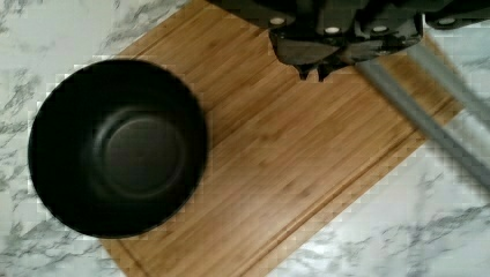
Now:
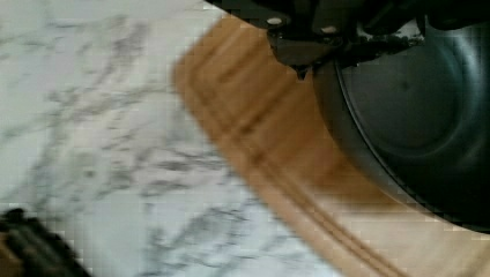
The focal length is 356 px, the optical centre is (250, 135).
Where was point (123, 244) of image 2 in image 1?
out of view
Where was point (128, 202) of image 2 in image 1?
[1, 201]
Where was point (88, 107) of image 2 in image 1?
out of view
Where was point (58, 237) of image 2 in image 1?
out of view
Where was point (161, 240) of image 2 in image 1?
[16, 231]
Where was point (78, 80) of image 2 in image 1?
out of view
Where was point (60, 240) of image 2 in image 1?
out of view
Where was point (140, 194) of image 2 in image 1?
[10, 196]
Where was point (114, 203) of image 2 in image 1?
out of view
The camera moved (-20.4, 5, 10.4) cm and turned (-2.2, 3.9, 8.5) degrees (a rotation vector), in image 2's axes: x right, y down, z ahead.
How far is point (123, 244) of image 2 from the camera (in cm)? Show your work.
Match in image 1: out of view, so can't triangulate
Estimated depth ≈ 28.7 cm
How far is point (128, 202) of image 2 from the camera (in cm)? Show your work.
Match in image 1: (1, 201)
Lens distortion: small
With the camera's turn undone = (1, 201) rotated by (2.2, -3.9, -8.5) degrees = (-22, 229)
Disparity in x = -22 - 128 = -150 px
Pixels from centre = -22 - 250 = -272 px
Depth = (focal length · move right - pixels from centre · move ahead) / disparity = (356 · (-20.4) - (-272) · 10.4) / (-150) = (-7262.4 - (-2828.8)) / (-150) = -4433.6 / (-150) = 29.6 cm
